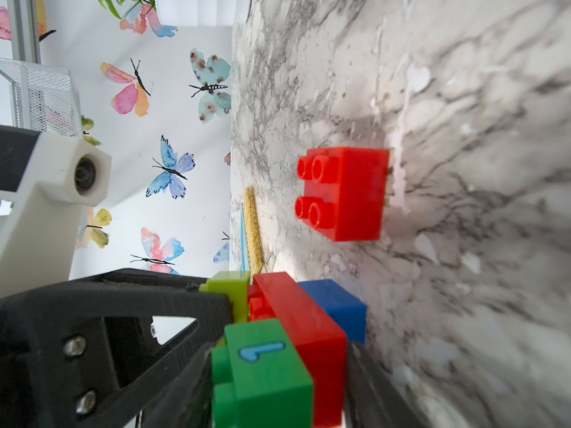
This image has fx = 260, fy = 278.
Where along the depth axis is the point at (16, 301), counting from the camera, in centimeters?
8.1 centimeters
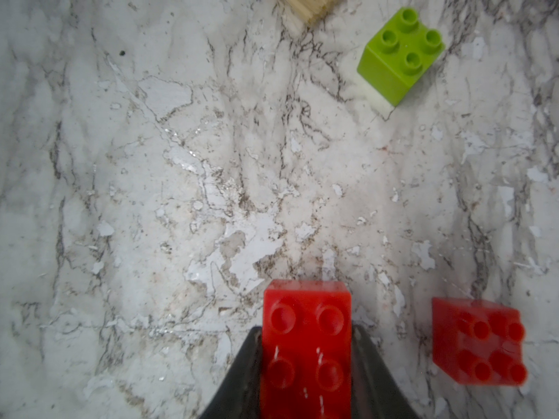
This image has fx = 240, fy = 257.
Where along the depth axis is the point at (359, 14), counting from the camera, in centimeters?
14.2 centimeters
